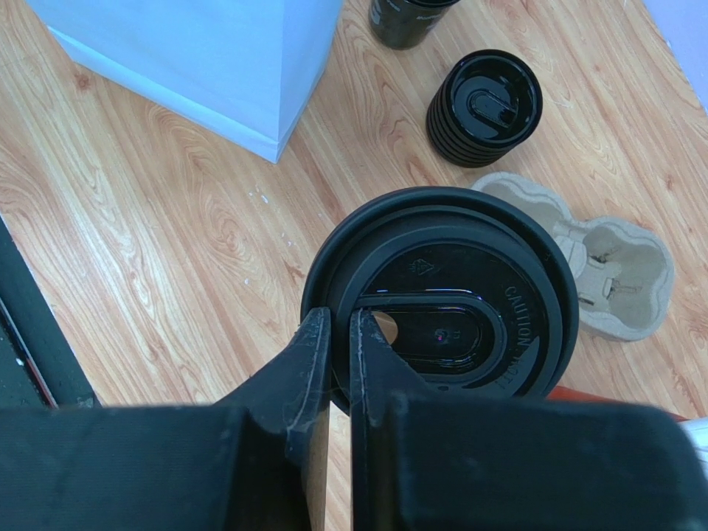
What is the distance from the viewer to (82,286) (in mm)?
411

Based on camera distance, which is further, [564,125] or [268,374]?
[564,125]

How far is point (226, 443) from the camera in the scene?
33 millimetres

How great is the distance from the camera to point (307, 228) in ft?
1.489

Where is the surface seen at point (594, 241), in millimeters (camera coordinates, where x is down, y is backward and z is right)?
(-23, -458, 228)

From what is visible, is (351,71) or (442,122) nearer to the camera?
(442,122)

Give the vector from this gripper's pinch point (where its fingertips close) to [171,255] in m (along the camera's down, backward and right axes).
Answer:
(-0.026, -0.278, -0.161)

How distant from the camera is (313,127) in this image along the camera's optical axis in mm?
465

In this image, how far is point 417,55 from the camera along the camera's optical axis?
49.3 centimetres

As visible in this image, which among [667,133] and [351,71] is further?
[667,133]

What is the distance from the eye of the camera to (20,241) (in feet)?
1.330

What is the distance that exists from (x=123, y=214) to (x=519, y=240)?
1.246ft

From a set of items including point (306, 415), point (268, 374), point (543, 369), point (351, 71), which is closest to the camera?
point (306, 415)

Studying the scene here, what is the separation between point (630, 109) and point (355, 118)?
1.029 feet

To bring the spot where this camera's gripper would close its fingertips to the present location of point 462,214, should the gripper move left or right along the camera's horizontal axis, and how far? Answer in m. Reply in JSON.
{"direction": "right", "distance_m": 0.039}

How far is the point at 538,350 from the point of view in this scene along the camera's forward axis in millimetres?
150

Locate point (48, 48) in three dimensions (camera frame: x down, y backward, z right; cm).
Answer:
(-20.1, -42.5, -28.3)

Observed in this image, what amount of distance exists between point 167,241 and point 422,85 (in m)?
0.297

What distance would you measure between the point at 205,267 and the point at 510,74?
1.074 feet

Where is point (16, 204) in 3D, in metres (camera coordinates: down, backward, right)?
(-0.054, -0.407, -0.299)

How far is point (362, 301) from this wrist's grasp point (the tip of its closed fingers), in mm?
11

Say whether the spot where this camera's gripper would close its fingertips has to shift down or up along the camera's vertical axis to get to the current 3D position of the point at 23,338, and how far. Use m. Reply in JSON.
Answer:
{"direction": "down", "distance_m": 0.048}

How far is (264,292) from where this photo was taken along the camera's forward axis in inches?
17.33

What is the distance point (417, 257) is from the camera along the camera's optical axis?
146mm

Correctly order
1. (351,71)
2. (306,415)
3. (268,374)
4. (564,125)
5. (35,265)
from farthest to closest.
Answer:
(564,125) > (351,71) > (35,265) > (268,374) > (306,415)

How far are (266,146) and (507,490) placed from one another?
0.410 metres

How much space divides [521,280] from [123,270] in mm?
375
